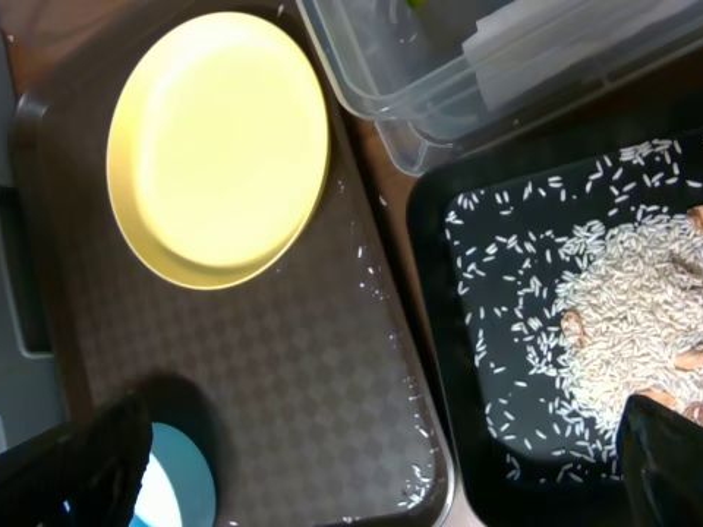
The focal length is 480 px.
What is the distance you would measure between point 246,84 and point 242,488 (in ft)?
0.917

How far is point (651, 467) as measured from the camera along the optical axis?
0.082 metres

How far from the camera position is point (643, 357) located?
0.227 meters

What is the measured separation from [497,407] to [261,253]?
176 mm

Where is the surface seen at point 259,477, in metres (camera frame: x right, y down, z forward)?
(-0.062, 0.147, 0.329)

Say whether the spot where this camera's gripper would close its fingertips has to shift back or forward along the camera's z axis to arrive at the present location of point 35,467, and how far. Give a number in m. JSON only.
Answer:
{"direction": "back", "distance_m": 0.028}

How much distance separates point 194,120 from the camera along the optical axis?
34.7cm

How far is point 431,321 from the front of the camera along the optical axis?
0.859 ft

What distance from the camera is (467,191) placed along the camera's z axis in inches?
10.48

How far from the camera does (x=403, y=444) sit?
28.4cm

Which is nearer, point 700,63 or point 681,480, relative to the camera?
point 681,480

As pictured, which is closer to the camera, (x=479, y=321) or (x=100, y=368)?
(x=479, y=321)

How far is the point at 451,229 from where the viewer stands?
270mm

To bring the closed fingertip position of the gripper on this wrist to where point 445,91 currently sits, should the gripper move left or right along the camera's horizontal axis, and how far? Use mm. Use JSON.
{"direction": "right", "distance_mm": 32}

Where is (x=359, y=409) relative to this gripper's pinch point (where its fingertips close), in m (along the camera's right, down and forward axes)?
(0.000, 0.056, 0.201)

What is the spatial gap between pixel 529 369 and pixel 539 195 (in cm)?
9.4

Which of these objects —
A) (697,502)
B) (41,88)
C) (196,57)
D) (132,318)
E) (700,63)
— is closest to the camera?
(697,502)

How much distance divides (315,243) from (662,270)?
195mm

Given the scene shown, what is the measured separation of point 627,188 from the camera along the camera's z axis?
0.756 ft

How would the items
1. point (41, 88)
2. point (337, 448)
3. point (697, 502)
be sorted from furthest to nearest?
1. point (41, 88)
2. point (337, 448)
3. point (697, 502)

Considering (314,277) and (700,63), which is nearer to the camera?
(700,63)

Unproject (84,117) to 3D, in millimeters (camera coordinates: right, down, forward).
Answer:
(-219, -120, 399)

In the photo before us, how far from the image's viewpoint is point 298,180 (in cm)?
30.9

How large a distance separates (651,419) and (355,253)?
223 millimetres

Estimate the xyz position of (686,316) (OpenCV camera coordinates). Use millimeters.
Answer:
(161, 26, 218)

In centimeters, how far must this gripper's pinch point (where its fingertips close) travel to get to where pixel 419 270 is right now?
17.4

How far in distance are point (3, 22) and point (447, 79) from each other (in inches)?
18.69
